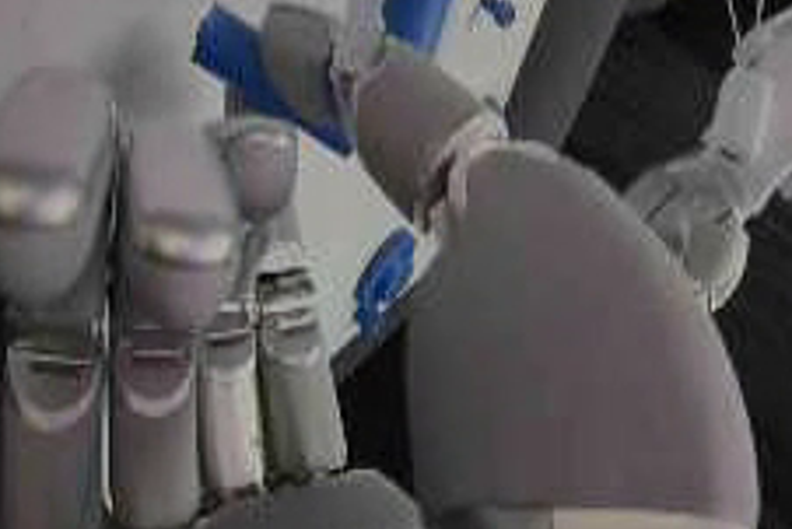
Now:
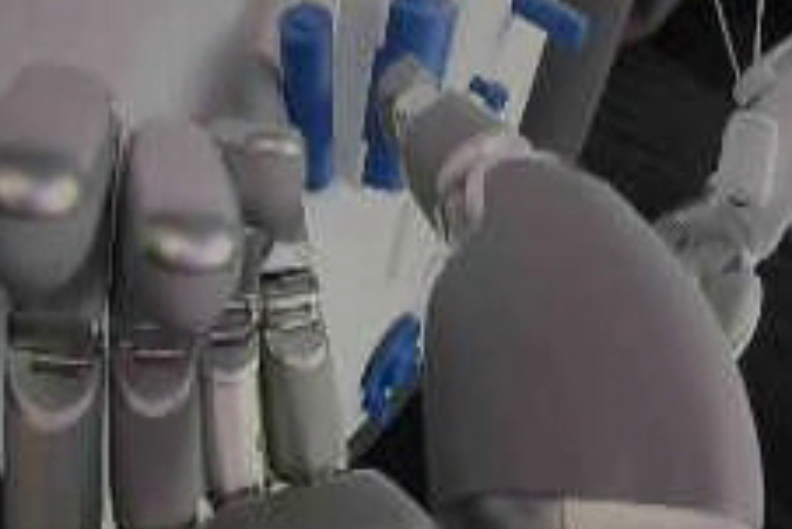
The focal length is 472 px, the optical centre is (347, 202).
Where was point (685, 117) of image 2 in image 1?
[684, 96]
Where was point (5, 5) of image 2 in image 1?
out of view
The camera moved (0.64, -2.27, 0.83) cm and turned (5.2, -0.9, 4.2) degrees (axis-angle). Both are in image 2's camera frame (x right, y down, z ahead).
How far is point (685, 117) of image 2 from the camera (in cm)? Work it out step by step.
Same point in image 1: (684, 96)
Lens distortion: too large to triangulate
Depth by eye ≈ 175.9 cm
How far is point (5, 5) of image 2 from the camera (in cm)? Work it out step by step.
Same point in image 1: out of view, so can't triangulate
Depth by eye ≈ 8.6 cm
